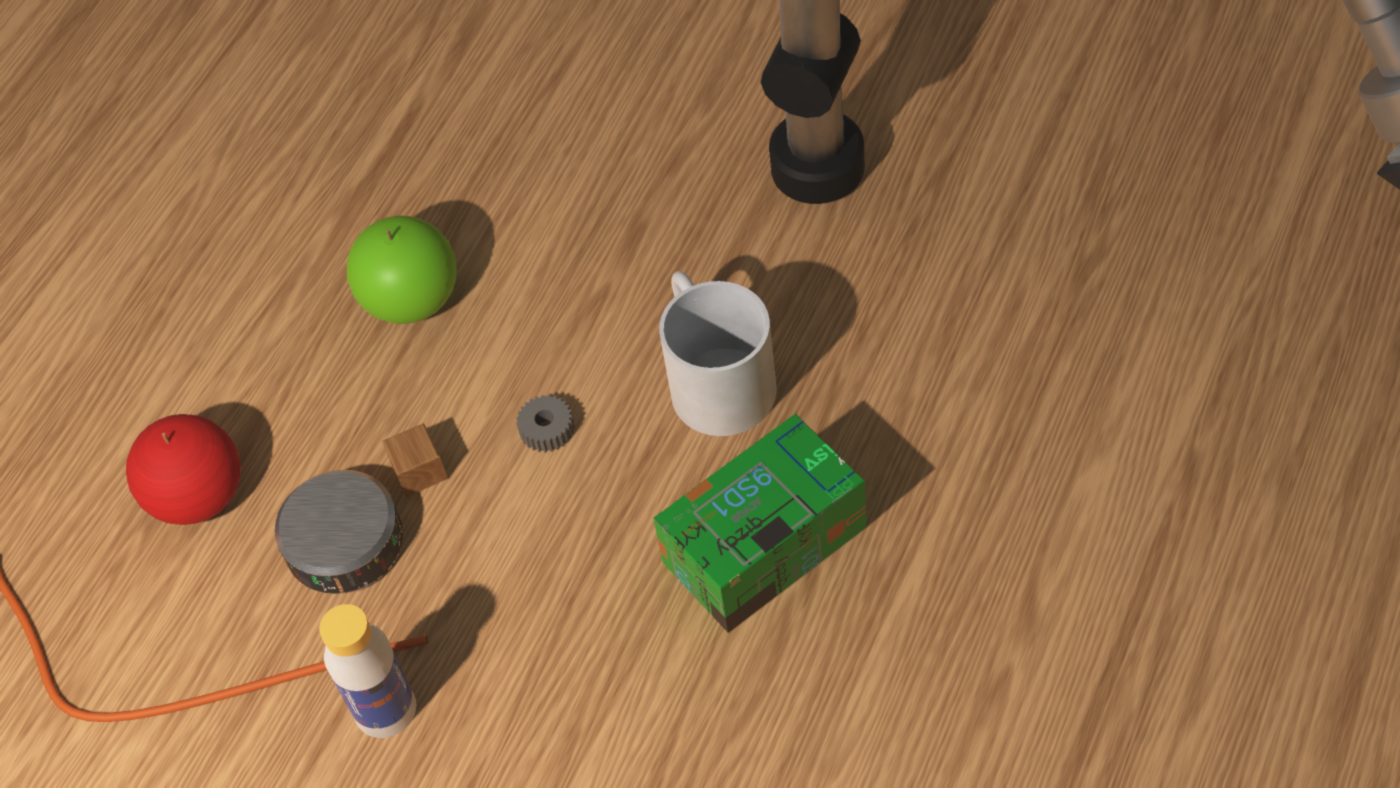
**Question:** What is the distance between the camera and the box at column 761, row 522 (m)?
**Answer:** 1.37

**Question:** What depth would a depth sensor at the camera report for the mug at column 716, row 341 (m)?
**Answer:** 1.52

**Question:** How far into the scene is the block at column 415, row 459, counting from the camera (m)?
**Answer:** 1.46

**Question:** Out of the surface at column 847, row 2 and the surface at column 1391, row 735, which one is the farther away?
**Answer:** surface at column 847, row 2

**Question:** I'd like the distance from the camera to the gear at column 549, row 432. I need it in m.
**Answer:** 1.49

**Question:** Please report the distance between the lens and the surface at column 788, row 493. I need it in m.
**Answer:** 1.38

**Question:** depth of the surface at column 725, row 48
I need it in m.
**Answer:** 1.70

